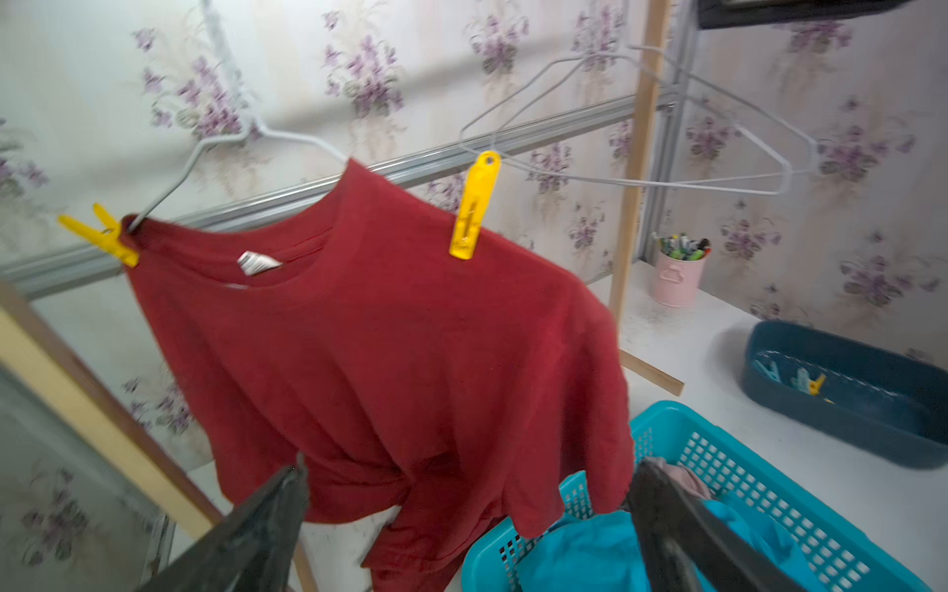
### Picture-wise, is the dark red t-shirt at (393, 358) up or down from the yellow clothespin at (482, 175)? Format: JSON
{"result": "down"}

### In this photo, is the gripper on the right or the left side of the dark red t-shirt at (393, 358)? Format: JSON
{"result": "right"}

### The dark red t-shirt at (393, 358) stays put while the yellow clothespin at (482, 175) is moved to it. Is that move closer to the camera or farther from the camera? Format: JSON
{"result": "farther"}

